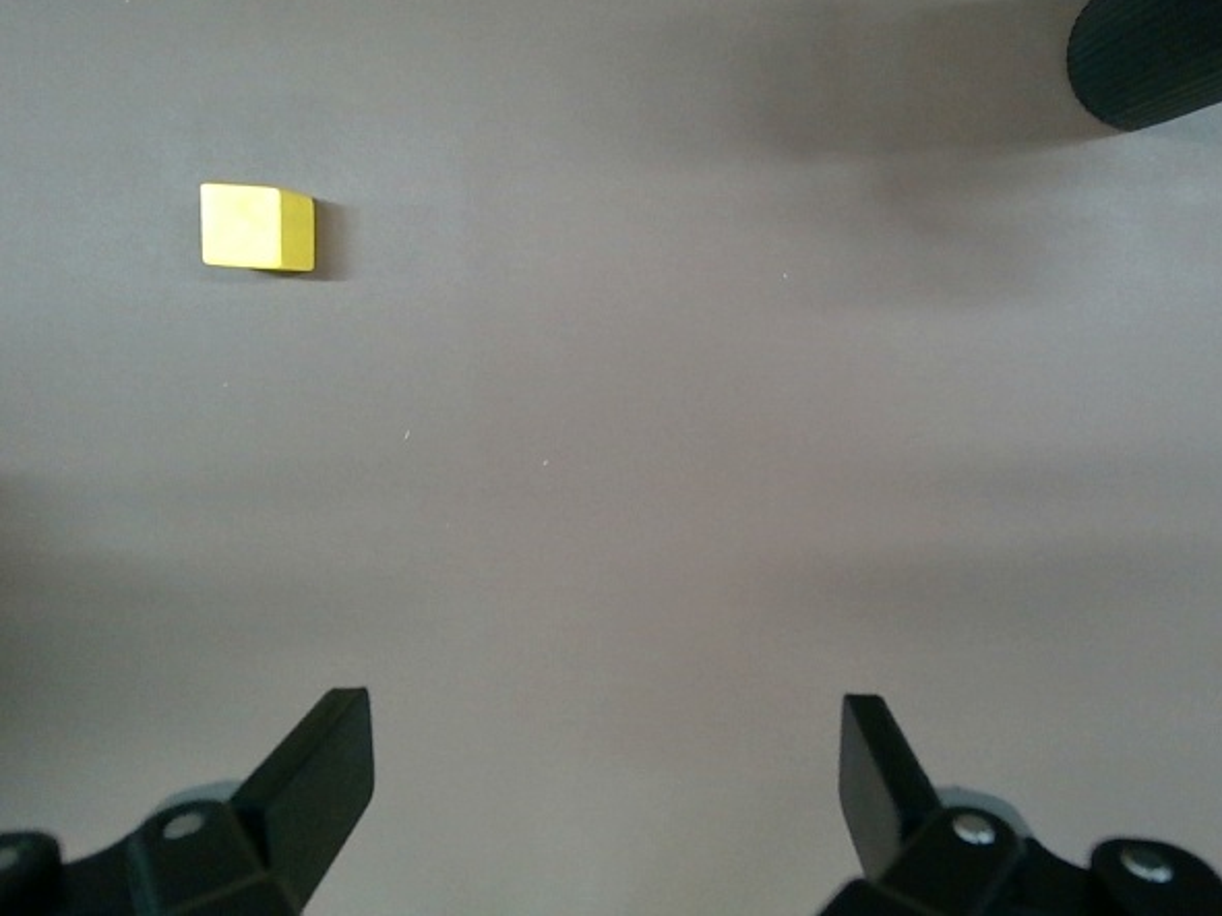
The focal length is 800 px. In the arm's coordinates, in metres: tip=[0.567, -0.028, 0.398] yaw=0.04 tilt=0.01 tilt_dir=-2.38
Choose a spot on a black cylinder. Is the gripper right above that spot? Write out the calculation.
Black cylinder: at (1214, 17)
Spot straight below the gripper: (650, 440)
Offset right in the picture ≈ 0.268 m
Offset up in the picture ≈ 0.215 m
Picture right, in the arm's axes = (cos(yaw), sin(yaw)) = (cos(0.04), sin(0.04)) = (0.999, 0.040)
Picture up, in the arm's axes = (-sin(yaw), cos(yaw)) = (-0.040, 0.999)
Move = offset right × picture right + offset up × picture up = 0.268 × (0.999, 0.040) + 0.215 × (-0.040, 0.999) = (0.259, 0.226) m
Goal = tip + move = (0.567, -0.028) + (0.259, 0.226) = (0.826, 0.198) m
Length of the move = √(0.259² + 0.226²) = 0.344 m
Lined up (within 0.02 m)? 0.344 ≥ 0.02, so no
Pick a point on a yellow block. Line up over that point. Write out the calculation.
Yellow block: at (255, 224)
Spot straight below the gripper: (650, 440)
Offset right in the picture ≈ -0.236 m
Offset up in the picture ≈ 0.145 m
Picture right, in the arm's axes = (cos(yaw), sin(yaw)) = (cos(0.04), sin(0.04)) = (0.999, 0.040)
Picture up, in the arm's axes = (-sin(yaw), cos(yaw)) = (-0.040, 0.999)
Move = offset right × picture right + offset up × picture up = -0.236 × (0.999, 0.040) + 0.145 × (-0.040, 0.999) = (-0.242, 0.135) m
Goal = tip + move = (0.567, -0.028) + (-0.242, 0.135) = (0.325, 0.107) m
Length of the move = √((-0.242)² + 0.135²) = 0.277 m
Lined up before moving (within 0.02 m)? 0.277 ≥ 0.02, so no
